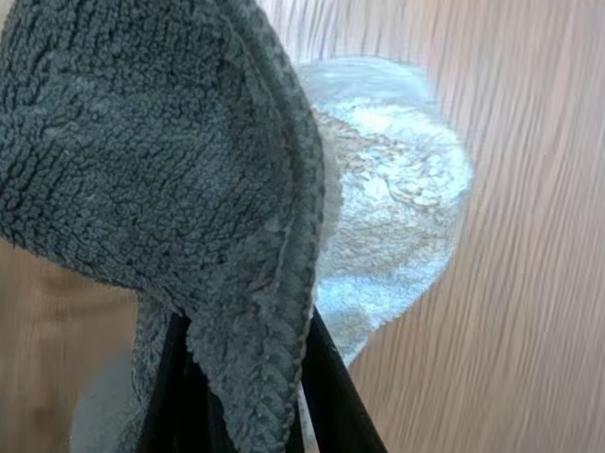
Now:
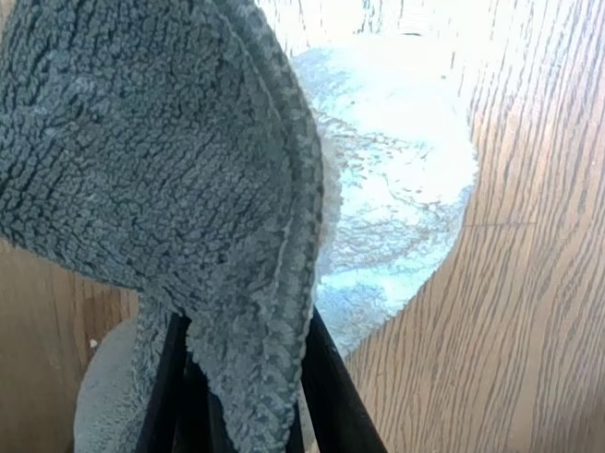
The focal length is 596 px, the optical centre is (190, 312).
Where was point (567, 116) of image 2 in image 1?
[490, 306]
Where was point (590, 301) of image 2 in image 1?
out of view
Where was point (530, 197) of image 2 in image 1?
[460, 375]
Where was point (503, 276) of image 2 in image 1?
[438, 445]
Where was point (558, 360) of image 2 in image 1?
out of view
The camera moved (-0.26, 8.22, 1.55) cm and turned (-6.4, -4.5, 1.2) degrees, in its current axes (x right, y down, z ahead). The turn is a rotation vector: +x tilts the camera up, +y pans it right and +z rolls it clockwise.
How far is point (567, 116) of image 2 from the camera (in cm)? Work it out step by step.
In image 1: (490, 306)
Lens distortion: too large to triangulate
Depth: about 43.1 cm
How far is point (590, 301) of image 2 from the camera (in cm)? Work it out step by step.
In image 1: out of view, so can't triangulate
Depth: about 49.4 cm
